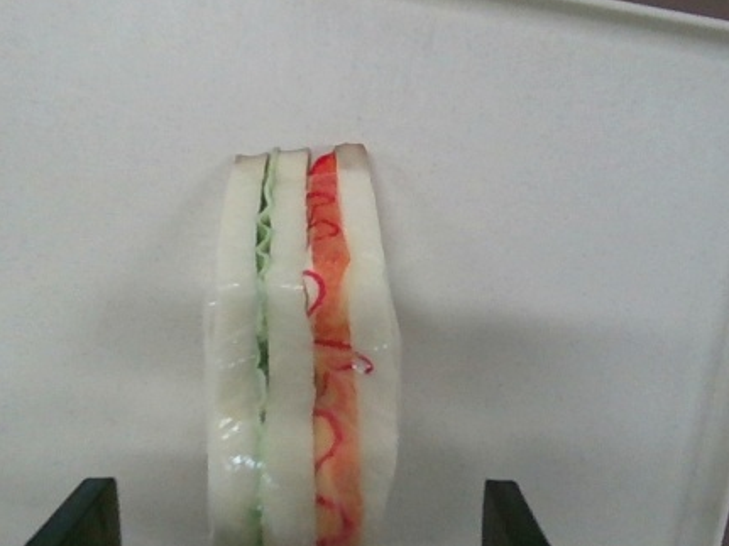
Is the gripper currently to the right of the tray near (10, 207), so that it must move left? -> yes
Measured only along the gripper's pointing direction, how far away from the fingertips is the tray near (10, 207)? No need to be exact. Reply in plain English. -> 0.07 m in the pointing direction.
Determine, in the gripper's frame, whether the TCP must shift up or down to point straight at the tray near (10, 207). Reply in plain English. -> Shift up.
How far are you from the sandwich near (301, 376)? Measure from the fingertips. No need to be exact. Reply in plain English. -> 0.03 m away.
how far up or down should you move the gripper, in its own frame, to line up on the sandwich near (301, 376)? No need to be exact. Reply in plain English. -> Go 0.03 m up.
